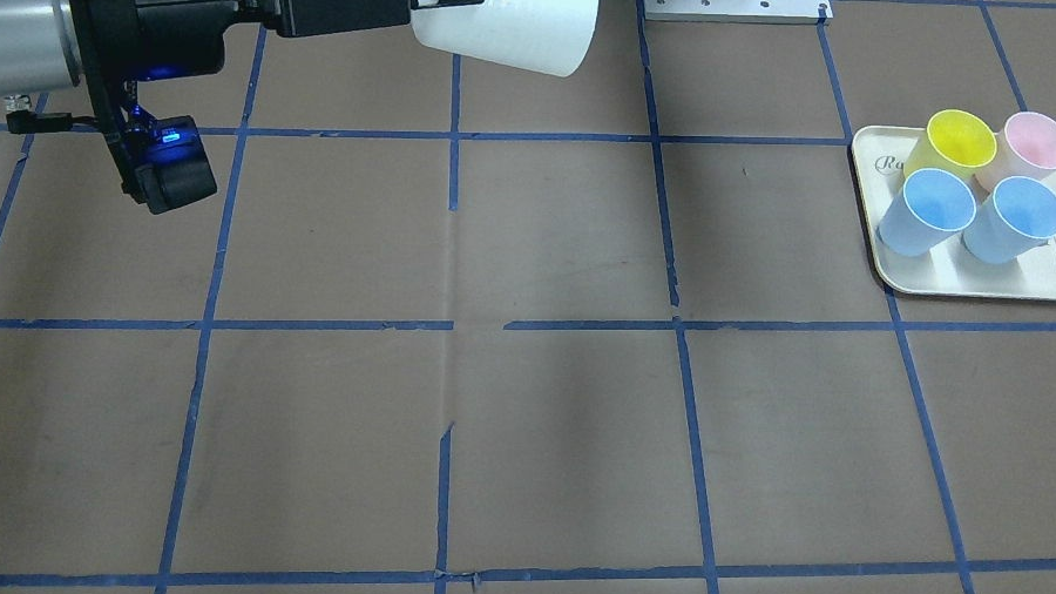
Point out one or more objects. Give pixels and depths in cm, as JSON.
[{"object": "pink cup", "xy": [1029, 144], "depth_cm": 94.4}, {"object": "yellow cup", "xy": [955, 141], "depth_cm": 93.9}, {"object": "cream plastic tray", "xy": [881, 155], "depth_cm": 98.0}, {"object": "blue cup near tray corner", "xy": [931, 203], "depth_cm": 90.6}]
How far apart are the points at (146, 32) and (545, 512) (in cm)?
58.6
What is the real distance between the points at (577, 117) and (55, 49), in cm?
71.0
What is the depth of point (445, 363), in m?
0.83
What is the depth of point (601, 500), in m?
0.77
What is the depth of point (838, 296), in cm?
88.9
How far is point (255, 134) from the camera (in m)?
0.96
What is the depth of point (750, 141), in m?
0.99
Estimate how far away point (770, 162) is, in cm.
97.3
